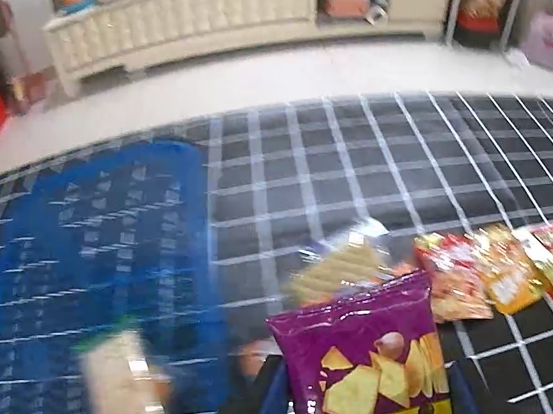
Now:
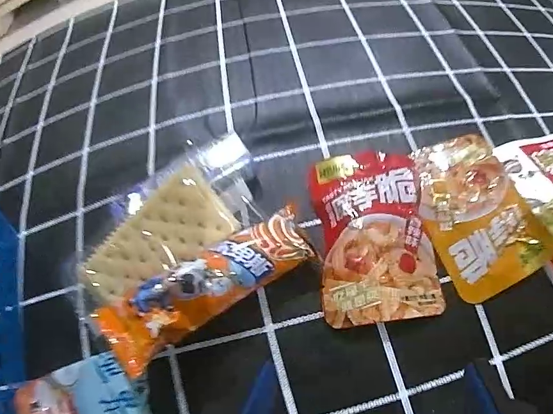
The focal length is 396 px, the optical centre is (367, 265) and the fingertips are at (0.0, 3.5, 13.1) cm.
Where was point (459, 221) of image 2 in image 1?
[497, 272]
